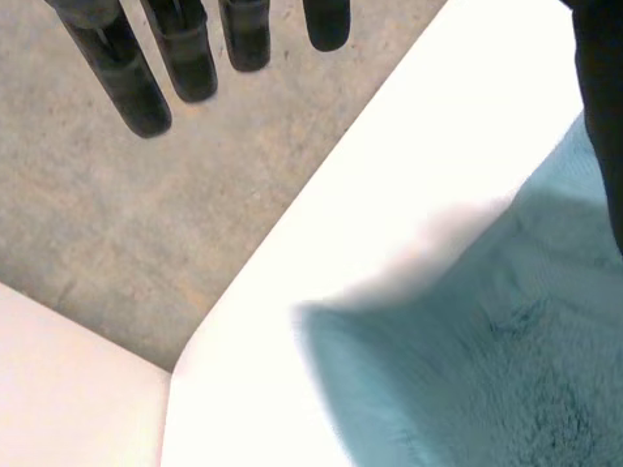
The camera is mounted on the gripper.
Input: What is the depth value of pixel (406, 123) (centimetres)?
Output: Around 44.7 centimetres.
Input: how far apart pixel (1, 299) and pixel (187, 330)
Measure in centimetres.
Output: Around 18.2 centimetres.
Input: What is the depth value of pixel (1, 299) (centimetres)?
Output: Around 50.2 centimetres.
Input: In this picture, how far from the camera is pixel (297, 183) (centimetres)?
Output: Around 56.9 centimetres.
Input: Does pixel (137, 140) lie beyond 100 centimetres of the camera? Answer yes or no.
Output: No.
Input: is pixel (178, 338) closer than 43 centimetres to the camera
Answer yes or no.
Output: No.
